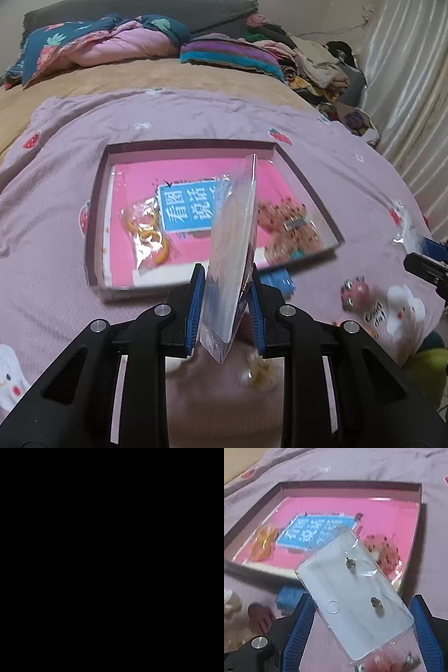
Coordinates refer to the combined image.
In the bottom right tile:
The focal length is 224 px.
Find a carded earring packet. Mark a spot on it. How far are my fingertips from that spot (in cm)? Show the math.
Where the fingertips would meet: at (363, 605), depth ≈ 12.9 cm
Carded earring packet: at (355, 596), depth ≈ 11.6 cm
Forward = object depth − fingertip depth = 11.6 − 12.9 = -1.3 cm
Right of the fingertips ≈ -0.5 cm
Down from the fingertips ≈ -0.9 cm
Distance = √(forward² + right² + down²) = √((-1.3)² + (-0.5)² + (-0.9)²) = 1.7 cm
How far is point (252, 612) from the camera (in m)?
0.243
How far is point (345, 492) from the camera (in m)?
0.422
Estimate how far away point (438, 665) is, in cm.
6.6
